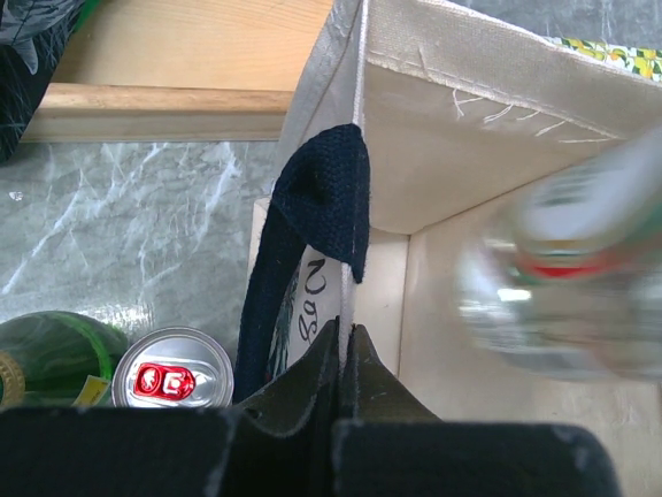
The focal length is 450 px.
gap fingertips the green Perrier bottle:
13.5cm
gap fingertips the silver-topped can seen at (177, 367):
10.0cm
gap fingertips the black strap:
4.9cm
